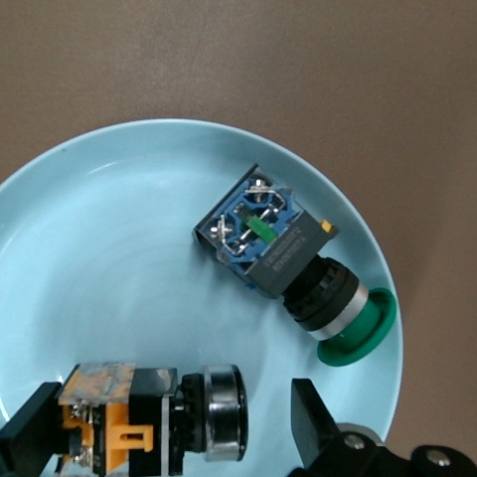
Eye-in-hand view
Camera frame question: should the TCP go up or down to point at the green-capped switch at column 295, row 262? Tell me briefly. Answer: It has to go up to point at the green-capped switch at column 295, row 262.
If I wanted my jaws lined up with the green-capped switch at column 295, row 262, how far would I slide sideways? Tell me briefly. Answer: Best guess: 44 millimetres right.
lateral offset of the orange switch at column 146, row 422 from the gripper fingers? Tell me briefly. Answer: Maybe 9 millimetres left.
